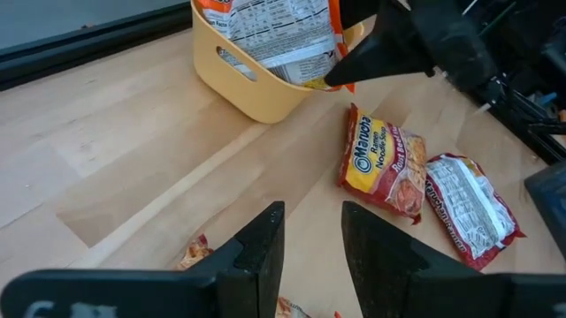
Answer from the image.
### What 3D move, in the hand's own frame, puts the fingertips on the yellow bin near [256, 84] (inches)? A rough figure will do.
1 to the left; 1 up; 7 forward

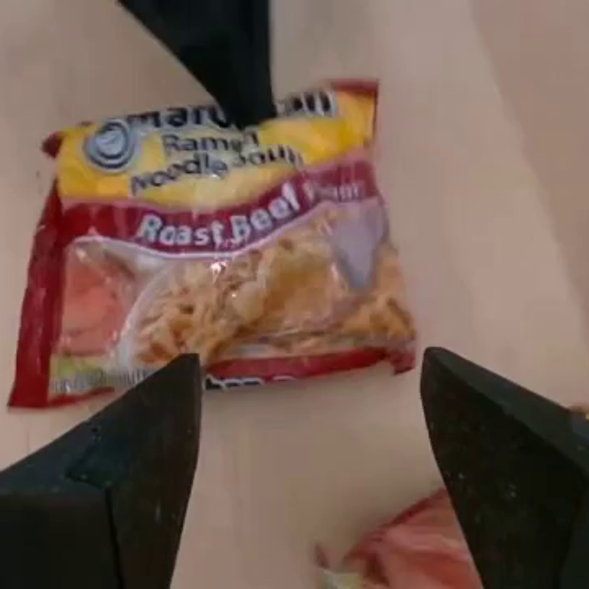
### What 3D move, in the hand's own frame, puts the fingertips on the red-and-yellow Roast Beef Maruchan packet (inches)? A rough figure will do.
1 to the left; 0 up; 4 forward

